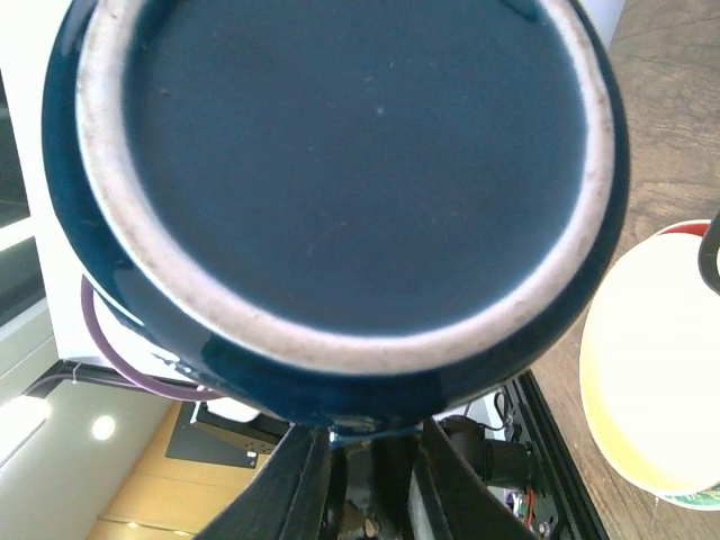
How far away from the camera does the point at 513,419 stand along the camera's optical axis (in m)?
0.665

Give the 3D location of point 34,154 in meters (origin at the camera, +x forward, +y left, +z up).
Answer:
(0.775, 0.578, 0.206)

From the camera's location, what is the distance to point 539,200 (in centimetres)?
7.2

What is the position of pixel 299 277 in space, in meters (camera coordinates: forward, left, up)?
(0.066, 0.009, -0.001)

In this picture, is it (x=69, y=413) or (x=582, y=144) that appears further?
(x=69, y=413)

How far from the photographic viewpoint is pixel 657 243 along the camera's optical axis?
367 mm

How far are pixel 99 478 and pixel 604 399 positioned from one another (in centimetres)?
380.0

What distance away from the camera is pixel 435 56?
77 mm

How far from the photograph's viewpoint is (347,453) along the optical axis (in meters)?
0.070

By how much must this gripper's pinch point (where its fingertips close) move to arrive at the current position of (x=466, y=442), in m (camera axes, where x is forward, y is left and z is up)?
(0.483, -0.142, -0.194)

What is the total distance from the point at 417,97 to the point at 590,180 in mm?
32

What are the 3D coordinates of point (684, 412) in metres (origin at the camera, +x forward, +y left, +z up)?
(0.334, -0.251, -0.109)

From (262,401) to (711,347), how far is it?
1.232 feet

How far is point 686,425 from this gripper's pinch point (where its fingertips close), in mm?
350

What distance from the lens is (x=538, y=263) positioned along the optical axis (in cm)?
6.9

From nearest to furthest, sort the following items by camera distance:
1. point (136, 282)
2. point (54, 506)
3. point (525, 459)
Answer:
point (136, 282) < point (525, 459) < point (54, 506)

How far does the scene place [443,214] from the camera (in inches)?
2.77

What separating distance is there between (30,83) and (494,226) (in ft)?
2.976

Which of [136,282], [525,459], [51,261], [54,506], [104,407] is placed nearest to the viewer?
[136,282]

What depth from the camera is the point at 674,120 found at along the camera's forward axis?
1.431 ft

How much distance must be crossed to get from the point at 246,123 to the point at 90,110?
0.93 inches

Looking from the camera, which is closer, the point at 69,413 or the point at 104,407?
the point at 69,413

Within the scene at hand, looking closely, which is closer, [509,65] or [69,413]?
[509,65]

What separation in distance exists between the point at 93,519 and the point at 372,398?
13.497 ft

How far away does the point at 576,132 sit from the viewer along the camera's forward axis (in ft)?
0.246

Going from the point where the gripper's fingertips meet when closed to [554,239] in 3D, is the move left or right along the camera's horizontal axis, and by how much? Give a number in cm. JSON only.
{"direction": "right", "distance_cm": 3.0}

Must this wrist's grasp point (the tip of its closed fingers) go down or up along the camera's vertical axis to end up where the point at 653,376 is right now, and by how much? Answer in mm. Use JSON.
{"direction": "down", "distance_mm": 57}
